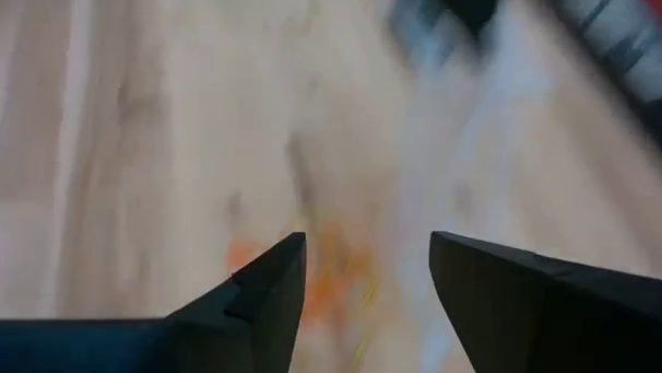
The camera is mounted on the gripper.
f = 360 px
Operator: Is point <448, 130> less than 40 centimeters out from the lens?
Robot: Yes.
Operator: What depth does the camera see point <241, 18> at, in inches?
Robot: Approximately 15 inches.
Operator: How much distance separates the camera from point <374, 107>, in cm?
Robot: Approximately 34 centimeters.
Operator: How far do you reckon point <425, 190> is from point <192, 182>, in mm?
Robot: Approximately 191 millimeters.
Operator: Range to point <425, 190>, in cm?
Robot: Approximately 30 centimeters.
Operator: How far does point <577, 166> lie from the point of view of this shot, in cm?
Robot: Approximately 33 centimeters.
